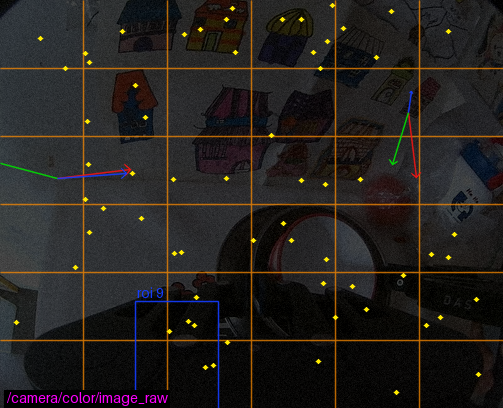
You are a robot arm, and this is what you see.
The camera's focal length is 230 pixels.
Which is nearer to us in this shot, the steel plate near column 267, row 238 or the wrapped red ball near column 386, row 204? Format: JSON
{"estimate": "steel plate"}
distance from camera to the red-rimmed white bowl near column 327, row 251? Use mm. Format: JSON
{"estimate_mm": 175}
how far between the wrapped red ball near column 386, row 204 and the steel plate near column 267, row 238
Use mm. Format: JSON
{"estimate_mm": 185}
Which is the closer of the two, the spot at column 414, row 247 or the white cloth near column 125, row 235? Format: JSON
{"estimate": "white cloth near column 125, row 235"}
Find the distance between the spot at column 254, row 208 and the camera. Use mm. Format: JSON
{"estimate_mm": 264}
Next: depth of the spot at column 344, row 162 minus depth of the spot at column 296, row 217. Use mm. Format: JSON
{"estimate_mm": 102}
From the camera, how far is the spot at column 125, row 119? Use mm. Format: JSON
{"estimate_mm": 181}
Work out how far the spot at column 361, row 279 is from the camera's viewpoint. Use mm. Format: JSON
{"estimate_mm": 170}
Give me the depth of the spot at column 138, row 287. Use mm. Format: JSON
{"estimate_mm": 184}
